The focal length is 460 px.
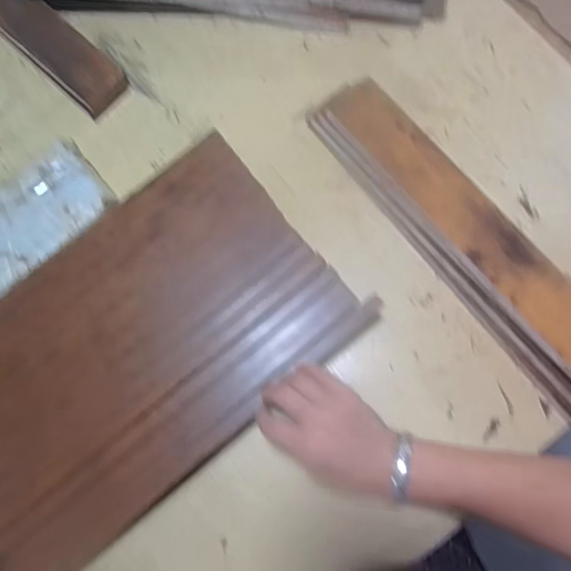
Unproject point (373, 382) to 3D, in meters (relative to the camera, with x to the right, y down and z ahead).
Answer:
(0.097, 0.108, 0.500)

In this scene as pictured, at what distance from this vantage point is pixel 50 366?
0.453 m

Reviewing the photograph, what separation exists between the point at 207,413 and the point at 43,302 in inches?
7.92

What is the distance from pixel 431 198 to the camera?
1.557ft

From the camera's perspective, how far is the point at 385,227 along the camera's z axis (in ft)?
1.781

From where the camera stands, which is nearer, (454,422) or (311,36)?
(454,422)

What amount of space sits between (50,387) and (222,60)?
0.444 meters

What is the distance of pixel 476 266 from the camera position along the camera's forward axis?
1.529 ft

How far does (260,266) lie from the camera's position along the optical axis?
479 mm

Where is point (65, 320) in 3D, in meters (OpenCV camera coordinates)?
(-0.222, 0.037, 0.461)

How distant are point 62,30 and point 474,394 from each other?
63.9cm

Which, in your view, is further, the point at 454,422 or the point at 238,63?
the point at 238,63

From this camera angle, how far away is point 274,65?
0.602m

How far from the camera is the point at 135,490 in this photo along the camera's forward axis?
1.412ft

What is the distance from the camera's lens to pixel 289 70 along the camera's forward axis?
0.598 metres

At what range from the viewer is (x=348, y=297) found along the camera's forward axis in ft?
1.541

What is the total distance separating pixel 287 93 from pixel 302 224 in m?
0.173

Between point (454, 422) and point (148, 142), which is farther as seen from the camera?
point (148, 142)

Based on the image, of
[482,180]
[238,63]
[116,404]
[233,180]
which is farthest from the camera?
[238,63]

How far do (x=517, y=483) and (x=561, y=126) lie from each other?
42.7 centimetres

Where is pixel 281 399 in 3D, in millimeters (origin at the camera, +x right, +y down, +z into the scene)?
(-4, 101, 397)

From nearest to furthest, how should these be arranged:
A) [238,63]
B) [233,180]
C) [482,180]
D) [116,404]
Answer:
[116,404]
[233,180]
[482,180]
[238,63]

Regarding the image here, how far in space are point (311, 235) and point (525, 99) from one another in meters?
0.310
